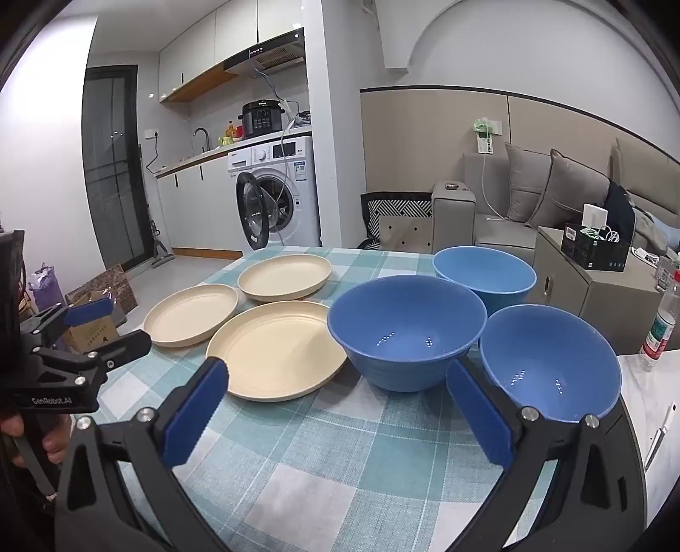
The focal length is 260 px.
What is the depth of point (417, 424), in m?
0.229
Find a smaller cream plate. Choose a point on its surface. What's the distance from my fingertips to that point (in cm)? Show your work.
Where the fingertips would meet: at (340, 353), depth ≈ 12.9 cm
Smaller cream plate: at (284, 277), depth ≈ 56.3 cm
Forward = object depth - fingertip depth = 56.3 - 12.9 = 43.4 cm
Right of the fingertips ≈ -11.8 cm
Down from the fingertips ≈ -4.7 cm
Distance = √(forward² + right² + down²) = √(43.4² + (-11.8)² + (-4.7)²) = 45.2 cm
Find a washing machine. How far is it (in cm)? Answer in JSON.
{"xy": [275, 184], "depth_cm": 144.9}
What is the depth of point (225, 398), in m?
0.272
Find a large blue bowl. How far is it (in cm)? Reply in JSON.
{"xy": [400, 328], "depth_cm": 33.0}
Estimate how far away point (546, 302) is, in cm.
59.0
